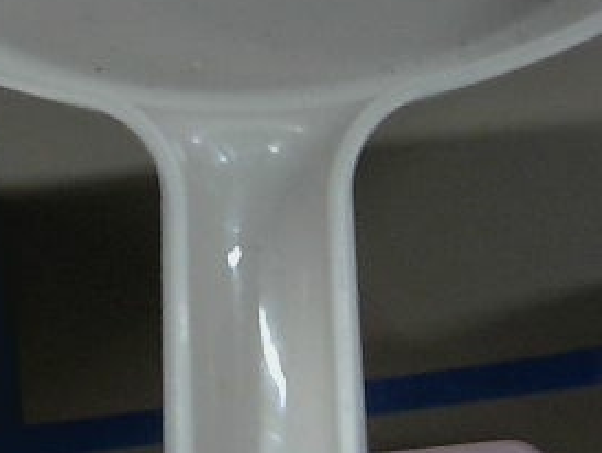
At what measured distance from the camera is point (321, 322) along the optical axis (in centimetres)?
15.8

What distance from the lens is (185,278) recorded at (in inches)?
6.16

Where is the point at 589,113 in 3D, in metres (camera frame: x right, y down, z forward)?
(0.077, -0.031, 0.283)

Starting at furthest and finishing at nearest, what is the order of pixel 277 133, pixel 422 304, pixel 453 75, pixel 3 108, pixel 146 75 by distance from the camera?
pixel 422 304 > pixel 3 108 > pixel 146 75 > pixel 453 75 > pixel 277 133

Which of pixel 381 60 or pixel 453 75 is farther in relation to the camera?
pixel 381 60

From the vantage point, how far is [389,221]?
0.919ft

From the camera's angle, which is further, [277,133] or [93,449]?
[93,449]

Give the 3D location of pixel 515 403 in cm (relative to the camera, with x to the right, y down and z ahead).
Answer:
(5.8, 4.8, 29.1)

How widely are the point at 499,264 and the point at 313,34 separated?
0.305 ft

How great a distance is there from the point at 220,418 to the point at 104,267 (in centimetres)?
12.9

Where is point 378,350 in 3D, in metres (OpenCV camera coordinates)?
(0.021, 0.034, 0.285)

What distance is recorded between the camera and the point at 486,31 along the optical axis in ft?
0.757

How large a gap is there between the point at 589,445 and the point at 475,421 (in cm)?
3.2

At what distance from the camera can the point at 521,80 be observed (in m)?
0.279

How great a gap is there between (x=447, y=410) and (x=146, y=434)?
8.2 cm

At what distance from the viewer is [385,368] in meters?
0.286

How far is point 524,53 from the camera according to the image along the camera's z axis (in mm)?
204

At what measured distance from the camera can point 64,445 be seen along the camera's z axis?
27.9 centimetres

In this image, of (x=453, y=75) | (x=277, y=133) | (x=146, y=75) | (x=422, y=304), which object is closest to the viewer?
(x=277, y=133)

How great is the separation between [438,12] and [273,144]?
8.1 centimetres

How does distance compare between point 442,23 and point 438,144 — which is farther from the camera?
point 438,144

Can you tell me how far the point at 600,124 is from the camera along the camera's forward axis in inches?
11.16

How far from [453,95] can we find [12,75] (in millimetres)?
131
